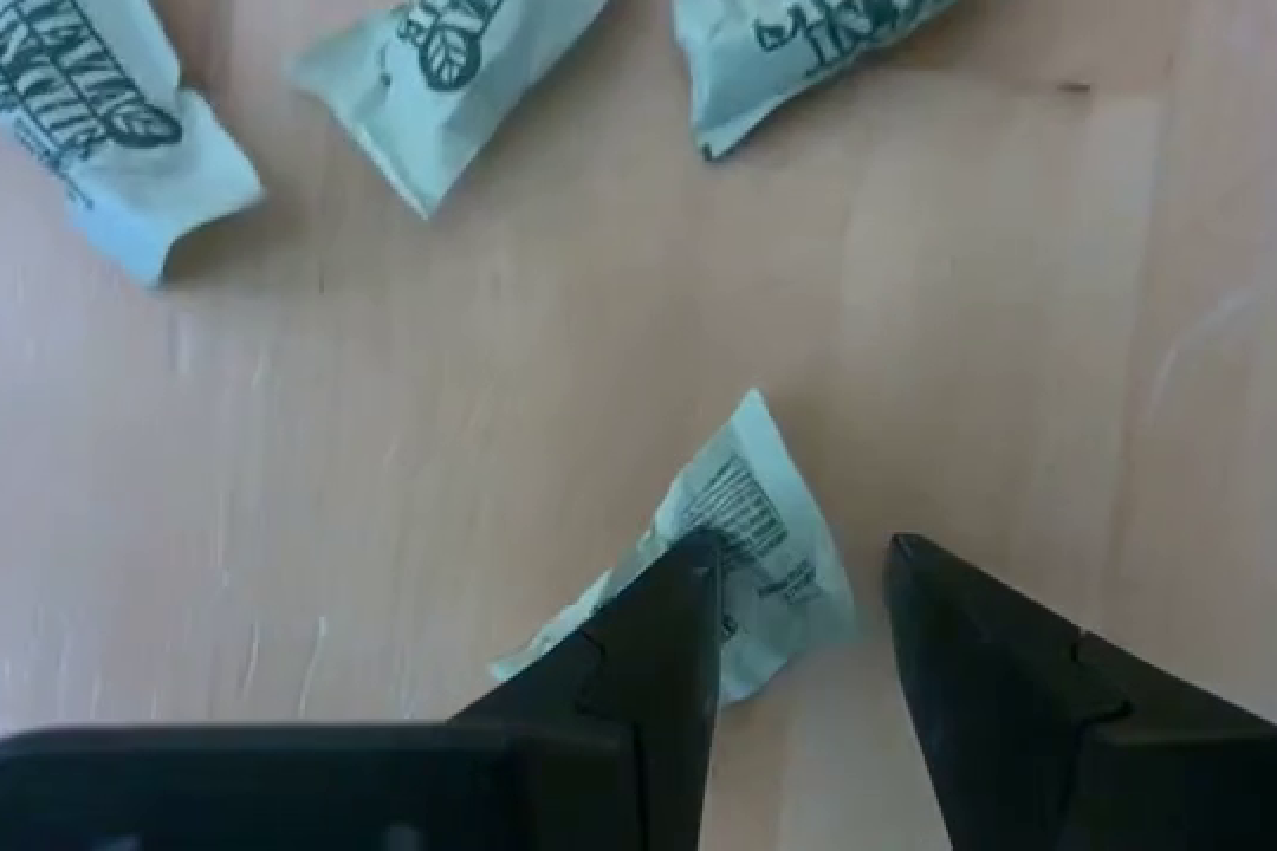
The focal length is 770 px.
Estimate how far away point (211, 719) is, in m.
0.112
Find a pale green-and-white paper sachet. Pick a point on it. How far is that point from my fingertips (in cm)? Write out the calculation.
Where the fingertips would meet: at (808, 566), depth ≈ 11.0 cm
Pale green-and-white paper sachet: at (81, 95), depth ≈ 9.7 cm
Ahead = object depth − fingertip depth = 9.7 − 11.0 = -1.3 cm
Right of the fingertips ≈ -9.4 cm
Down from the fingertips ≈ -6.2 cm
Straight-line distance = √(ahead² + right² + down²) = √((-1.3)² + (-9.4)² + (-6.2)²) = 11.3 cm
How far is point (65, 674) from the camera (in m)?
0.111
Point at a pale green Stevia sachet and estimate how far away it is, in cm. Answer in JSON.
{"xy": [765, 46], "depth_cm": 9.5}
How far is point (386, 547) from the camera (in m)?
0.110
